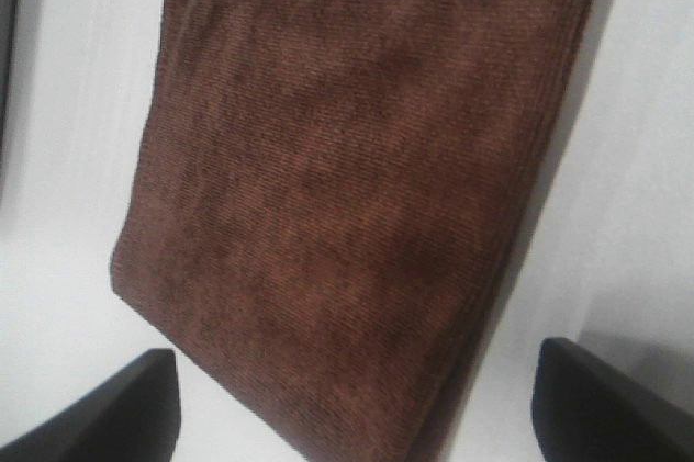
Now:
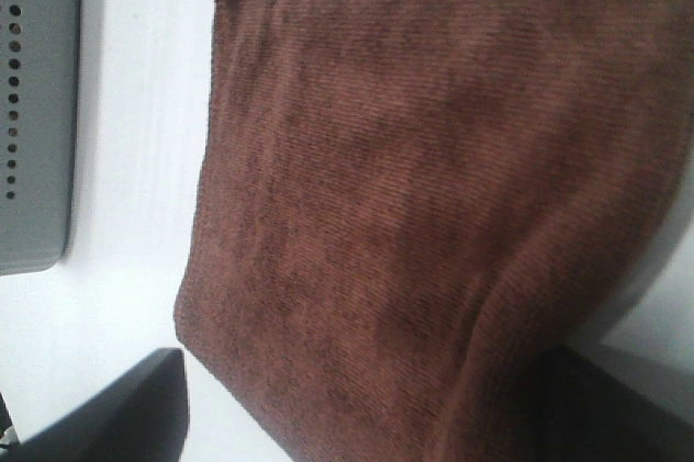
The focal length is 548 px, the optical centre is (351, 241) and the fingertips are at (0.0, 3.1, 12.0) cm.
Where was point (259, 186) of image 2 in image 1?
[204, 140]
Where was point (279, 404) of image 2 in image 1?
[211, 338]
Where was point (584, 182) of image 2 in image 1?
[484, 125]
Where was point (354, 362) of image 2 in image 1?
[283, 292]
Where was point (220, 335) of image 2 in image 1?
[156, 282]
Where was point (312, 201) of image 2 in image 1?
[253, 152]
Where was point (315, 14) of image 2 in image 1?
out of view
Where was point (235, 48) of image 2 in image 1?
[187, 11]
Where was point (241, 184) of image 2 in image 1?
[185, 139]
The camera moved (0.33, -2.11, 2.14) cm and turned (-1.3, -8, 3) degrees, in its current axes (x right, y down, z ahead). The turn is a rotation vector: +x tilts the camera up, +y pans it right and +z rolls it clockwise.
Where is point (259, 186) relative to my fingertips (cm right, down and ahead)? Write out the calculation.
Same point in image 1: (204, 140)
Lens distortion: small
With the camera's turn undone = (204, 140) rotated by (1.3, 8, -3) degrees = (278, 136)
Shift in y = 136 - 186 = -50 px
Pixels from centre = 136 - 241 = -105 px
Depth = (focal length * move down - pixels from centre * move ahead) / shift = (548 * (-2.11) - (-105) * 2.14) / (-50) = (-1156.28 - (-224.7)) / (-50) = -931.58 / (-50) = 18.6 cm
Right of the camera = (x - centre x) * depth / focal length = (259 - 351) * 18.6 / 548 = -3.1 cm
Down from the camera = (y - centre y) * depth / focal length = (186 - 241) * 18.6 / 548 = -1.9 cm
Offset = (right, down, depth) - fingertips = (-3.1, -1.9, 18.6) - (0.0, 3.1, 12.0) = (-3.1, -5.0, 6.6) cm
Between the fingers? no
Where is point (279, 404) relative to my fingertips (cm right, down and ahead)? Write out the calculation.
Same point in image 1: (211, 338)
Lens distortion: small
With the camera's turn undone = (211, 338) rotated by (1.3, 8, -3) degrees = (295, 328)
Shift in y = 328 - 404 = -76 px
Pixels from centre = 328 - 241 = 87 px
Depth = (focal length * move down - pixels from centre * move ahead) / shift = (548 * (-2.11) - 87 * 2.14) / (-76) = (-1156.28 - 186.18) / (-76) = -1342.46 / (-76) = 17.7 cm
Right of the camera = (x - centre x) * depth / focal length = (279 - 351) * 17.7 / 548 = -2.3 cm
Down from the camera = (y - centre y) * depth / focal length = (404 - 241) * 17.7 / 548 = 5.3 cm
Offset = (right, down, depth) - fingertips = (-2.3, 5.3, 17.7) - (0.0, 3.1, 12.0) = (-2.3, 2.2, 5.7) cm
Between the fingers? no
